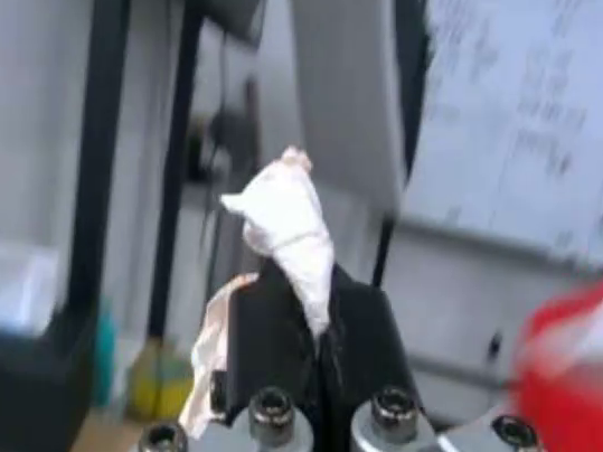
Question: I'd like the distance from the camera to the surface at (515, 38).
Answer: 2359 millimeters.

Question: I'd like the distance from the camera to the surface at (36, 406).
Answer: 463 millimeters.

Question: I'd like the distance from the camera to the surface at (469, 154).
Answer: 2400 millimeters.

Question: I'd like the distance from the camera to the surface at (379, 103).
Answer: 1348 millimeters.

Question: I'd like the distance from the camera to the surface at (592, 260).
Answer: 2355 millimeters.

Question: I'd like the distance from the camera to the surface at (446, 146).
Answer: 2412 millimeters.

